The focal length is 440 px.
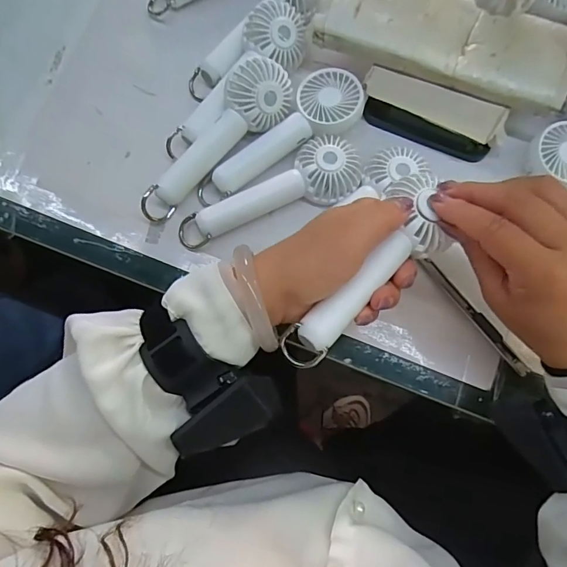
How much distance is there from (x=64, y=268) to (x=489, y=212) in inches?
39.18

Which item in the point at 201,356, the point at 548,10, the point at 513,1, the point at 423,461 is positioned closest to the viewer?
the point at 201,356

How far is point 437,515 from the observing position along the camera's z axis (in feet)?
2.036

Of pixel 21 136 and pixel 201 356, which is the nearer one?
pixel 201 356

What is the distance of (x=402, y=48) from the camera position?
0.363 m

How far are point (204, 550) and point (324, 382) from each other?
0.845 metres

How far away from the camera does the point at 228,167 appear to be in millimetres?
371

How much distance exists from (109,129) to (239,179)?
0.443 ft

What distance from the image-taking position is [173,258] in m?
0.377

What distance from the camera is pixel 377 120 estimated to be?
39.4 centimetres

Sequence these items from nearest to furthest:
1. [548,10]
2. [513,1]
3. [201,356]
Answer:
[201,356] → [513,1] → [548,10]

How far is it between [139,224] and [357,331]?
206 millimetres

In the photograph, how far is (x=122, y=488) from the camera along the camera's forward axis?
297 mm

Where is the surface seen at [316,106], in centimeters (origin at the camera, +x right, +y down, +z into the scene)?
(2.8, -15.1, 37.5)

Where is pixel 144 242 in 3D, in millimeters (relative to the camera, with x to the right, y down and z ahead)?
(-120, -35, 378)

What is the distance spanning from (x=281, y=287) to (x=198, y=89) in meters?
0.247

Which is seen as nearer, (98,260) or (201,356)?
(201,356)

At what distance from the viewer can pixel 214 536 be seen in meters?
0.205

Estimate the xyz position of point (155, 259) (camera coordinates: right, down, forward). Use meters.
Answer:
(-0.110, -0.021, 0.377)

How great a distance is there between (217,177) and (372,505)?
281 millimetres

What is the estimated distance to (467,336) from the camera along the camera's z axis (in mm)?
364

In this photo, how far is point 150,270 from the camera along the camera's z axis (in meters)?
0.375

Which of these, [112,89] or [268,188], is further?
[112,89]
